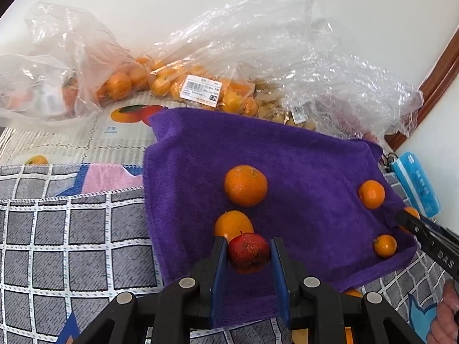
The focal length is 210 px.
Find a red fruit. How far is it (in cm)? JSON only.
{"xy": [248, 252], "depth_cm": 10.7}
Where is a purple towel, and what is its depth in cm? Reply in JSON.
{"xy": [315, 173], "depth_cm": 27.8}
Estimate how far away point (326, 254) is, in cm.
20.7
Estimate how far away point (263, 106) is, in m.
0.302
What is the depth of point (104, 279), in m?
0.120
